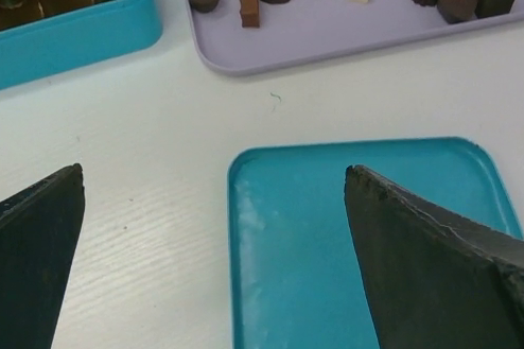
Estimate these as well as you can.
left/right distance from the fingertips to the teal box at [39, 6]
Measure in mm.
It comes to 144 millimeters left.

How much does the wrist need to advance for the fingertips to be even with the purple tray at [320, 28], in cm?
22.7 centimeters or so.

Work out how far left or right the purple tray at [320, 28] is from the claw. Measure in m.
That's 0.090 meters right.

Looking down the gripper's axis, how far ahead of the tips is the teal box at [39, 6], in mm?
Around 228 millimeters to go.

